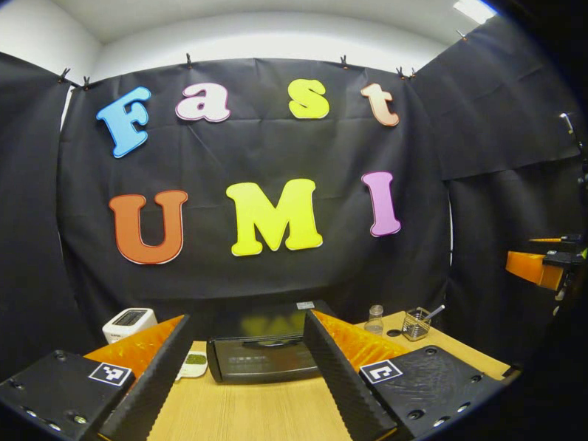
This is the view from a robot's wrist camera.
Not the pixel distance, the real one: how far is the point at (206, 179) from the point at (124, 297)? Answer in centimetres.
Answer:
59.4 cm.
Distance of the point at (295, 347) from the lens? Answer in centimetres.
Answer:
45.3 cm.
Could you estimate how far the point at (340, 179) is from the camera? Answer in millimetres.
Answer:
897 mm.
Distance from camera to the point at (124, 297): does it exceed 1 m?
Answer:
No.
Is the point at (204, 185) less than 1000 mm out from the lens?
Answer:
Yes.
